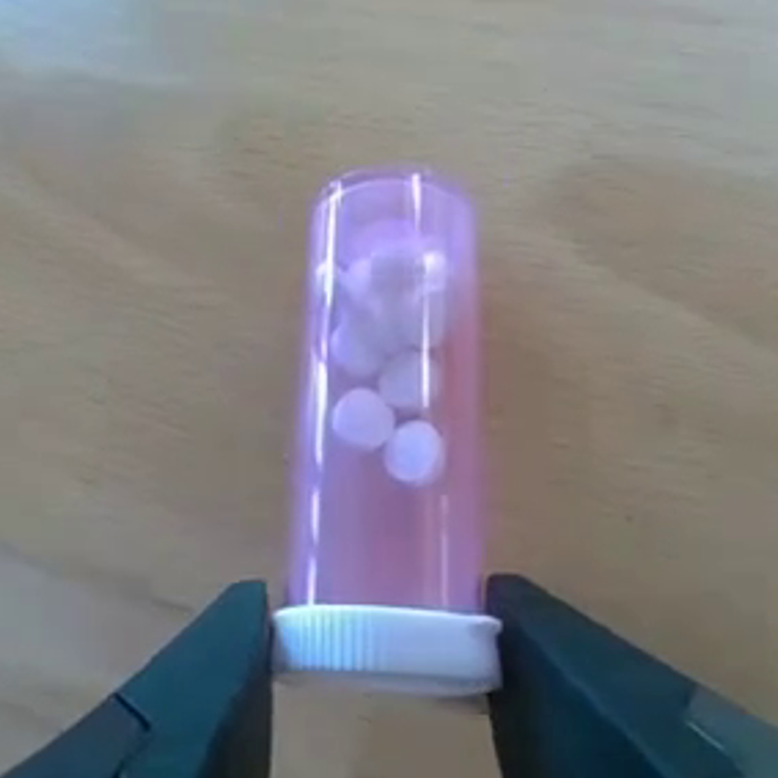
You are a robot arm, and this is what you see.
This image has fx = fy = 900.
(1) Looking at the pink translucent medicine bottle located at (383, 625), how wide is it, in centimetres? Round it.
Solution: 2 centimetres.
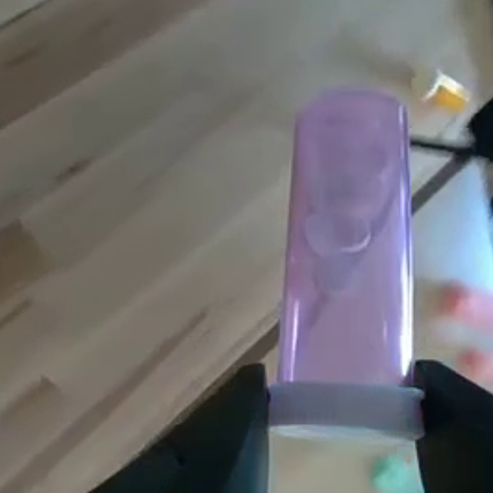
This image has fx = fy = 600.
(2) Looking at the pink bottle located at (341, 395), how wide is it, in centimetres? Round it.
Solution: 2 centimetres.
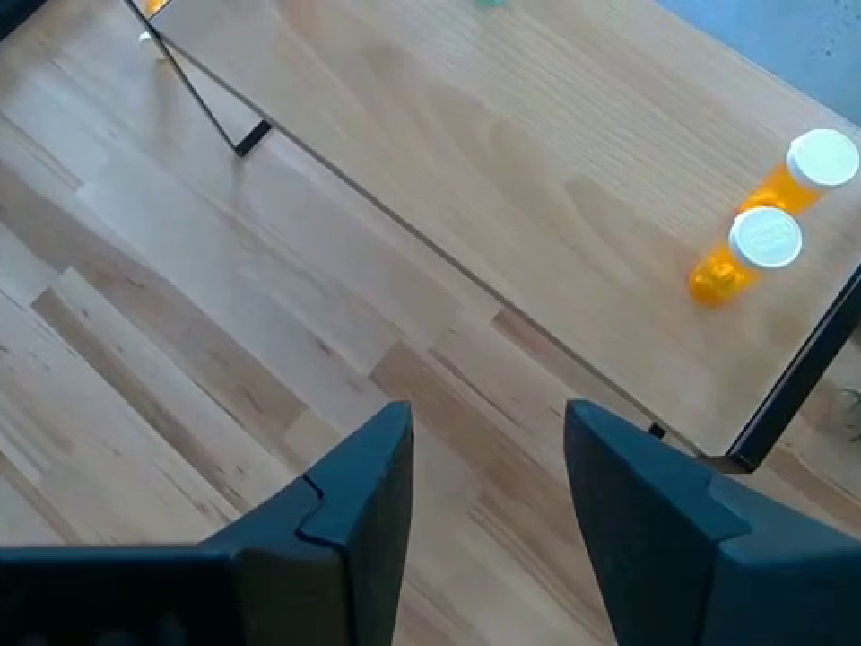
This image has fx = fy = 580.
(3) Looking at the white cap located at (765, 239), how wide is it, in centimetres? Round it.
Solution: 3 centimetres.
